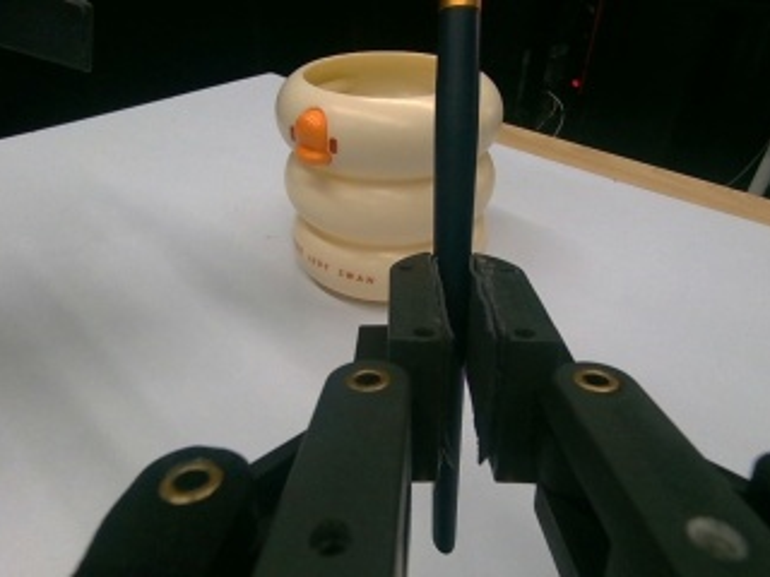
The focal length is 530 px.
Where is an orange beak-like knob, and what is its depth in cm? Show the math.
Location: (311, 131)
Edge pixels: (303, 114), (323, 165)
Apparent size = sqrt((323 - 303)^2 + (165 - 114)^2) = 55 px
Physical size: about 2.1 cm
Depth = focal length * physical size / apparent size = 530 * 2.1 / 55 = 20.2 cm
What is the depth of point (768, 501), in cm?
5.4
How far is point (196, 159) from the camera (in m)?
0.40
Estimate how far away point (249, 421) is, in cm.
20.0
